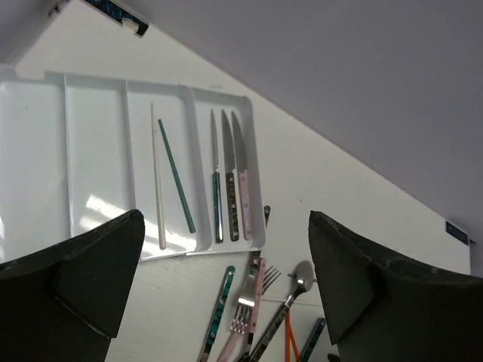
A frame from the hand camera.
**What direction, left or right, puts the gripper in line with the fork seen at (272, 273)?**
right

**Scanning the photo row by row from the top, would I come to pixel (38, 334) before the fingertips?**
no

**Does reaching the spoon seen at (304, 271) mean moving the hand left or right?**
right

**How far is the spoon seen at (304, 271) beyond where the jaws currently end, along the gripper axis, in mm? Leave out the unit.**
135

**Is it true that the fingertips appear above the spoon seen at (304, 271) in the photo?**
yes

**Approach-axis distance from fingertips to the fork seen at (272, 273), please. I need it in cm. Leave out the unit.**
12.2

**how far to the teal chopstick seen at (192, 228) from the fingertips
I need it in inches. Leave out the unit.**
12.4

